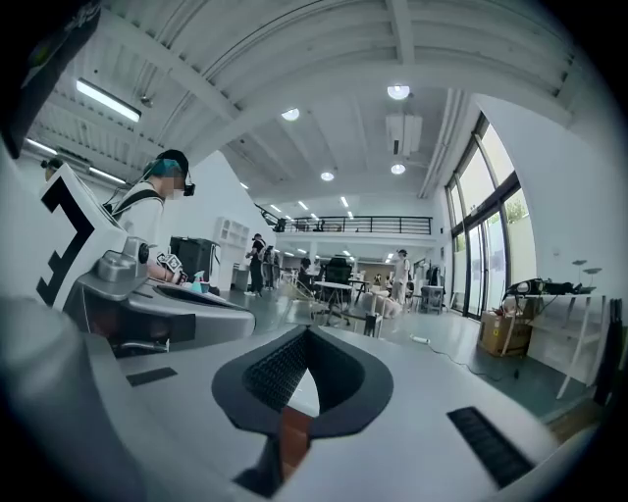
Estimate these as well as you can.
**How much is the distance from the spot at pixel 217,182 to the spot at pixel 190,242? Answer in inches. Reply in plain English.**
The distance of the spot at pixel 217,182 from the spot at pixel 190,242 is about 83.2 inches.

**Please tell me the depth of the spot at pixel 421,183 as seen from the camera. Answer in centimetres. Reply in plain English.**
In camera coordinates, the spot at pixel 421,183 has a depth of 505.0 centimetres.

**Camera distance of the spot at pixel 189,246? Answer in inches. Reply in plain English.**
The spot at pixel 189,246 is at a depth of 81.1 inches.

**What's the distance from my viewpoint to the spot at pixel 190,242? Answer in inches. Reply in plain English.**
The spot at pixel 190,242 is at a depth of 81.4 inches.

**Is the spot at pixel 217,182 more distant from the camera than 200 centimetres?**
Yes.

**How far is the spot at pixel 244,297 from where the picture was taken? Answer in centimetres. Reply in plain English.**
From the viewpoint of this photo, the spot at pixel 244,297 is 310.3 centimetres away.

